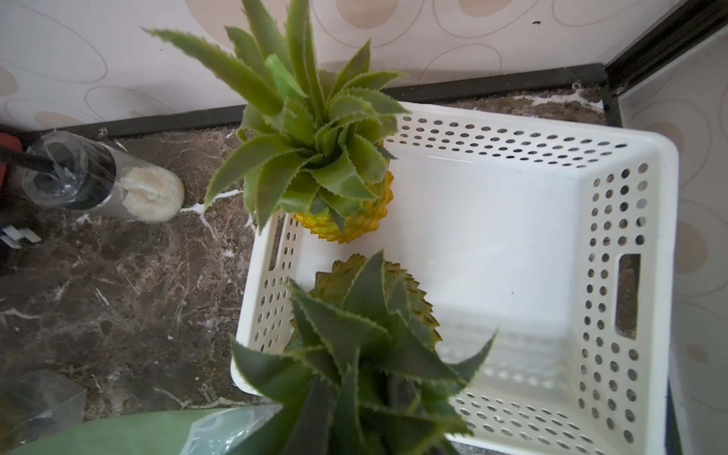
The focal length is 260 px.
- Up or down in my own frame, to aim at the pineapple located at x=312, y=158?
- Up
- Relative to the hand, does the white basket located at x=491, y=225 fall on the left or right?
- Right
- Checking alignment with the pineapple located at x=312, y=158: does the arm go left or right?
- Left
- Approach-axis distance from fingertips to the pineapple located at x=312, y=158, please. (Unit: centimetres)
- About 6.4 cm
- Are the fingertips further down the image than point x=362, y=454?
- No
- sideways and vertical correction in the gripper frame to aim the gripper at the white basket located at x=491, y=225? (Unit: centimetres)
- Right by 14.4 cm; down by 4.0 cm
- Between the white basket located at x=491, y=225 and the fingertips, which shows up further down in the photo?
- The fingertips
